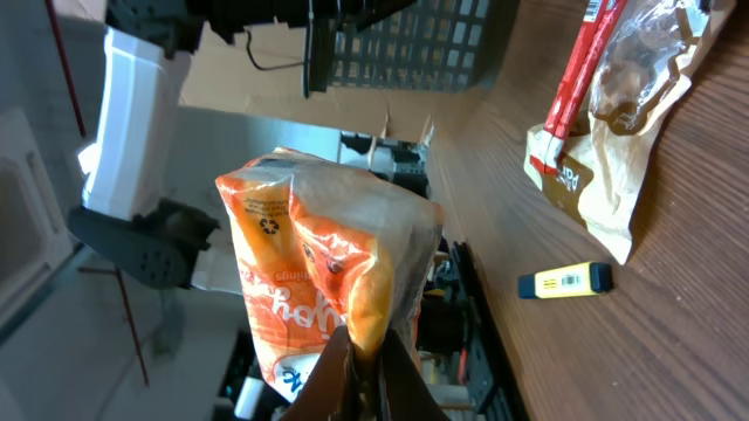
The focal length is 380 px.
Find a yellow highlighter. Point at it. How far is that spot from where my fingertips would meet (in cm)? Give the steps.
Where the fingertips would meet: pixel (370, 348), depth ≈ 9.5 cm
Yellow highlighter: pixel (581, 280), depth ≈ 30.5 cm
Forward = object depth - fingertip depth = 30.5 - 9.5 = 21.0 cm
Right of the fingertips ≈ 17.0 cm
Down from the fingertips ≈ 2.3 cm
Straight-line distance = √(forward² + right² + down²) = √(21.0² + 17.0² + 2.3²) = 27.1 cm
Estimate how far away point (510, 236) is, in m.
0.464
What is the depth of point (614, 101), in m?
0.270
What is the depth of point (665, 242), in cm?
24.8
